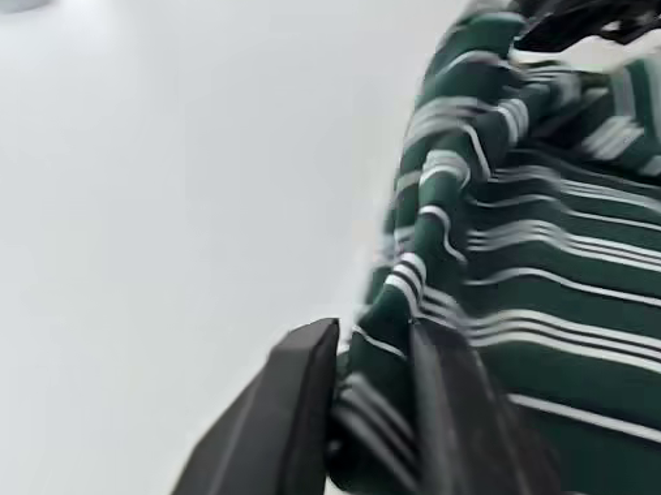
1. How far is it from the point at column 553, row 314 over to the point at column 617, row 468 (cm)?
4.7 cm
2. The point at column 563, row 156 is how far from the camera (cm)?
20.1 cm
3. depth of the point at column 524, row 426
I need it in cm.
5.8 cm
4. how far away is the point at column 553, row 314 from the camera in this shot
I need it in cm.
12.4 cm
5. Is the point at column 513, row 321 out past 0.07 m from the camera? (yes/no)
yes
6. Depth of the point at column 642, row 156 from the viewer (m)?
0.197 m
